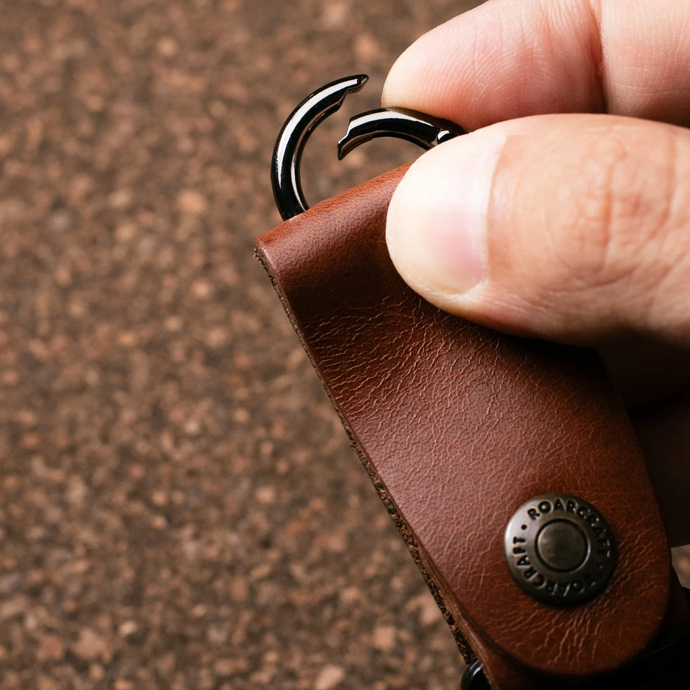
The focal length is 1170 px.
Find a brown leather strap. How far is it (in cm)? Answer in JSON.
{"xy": [472, 441], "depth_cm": 12.3}
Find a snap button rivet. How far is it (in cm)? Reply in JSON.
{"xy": [559, 548], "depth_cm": 11.9}
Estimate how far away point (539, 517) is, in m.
0.120
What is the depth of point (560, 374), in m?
0.126
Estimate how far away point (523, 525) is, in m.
0.120
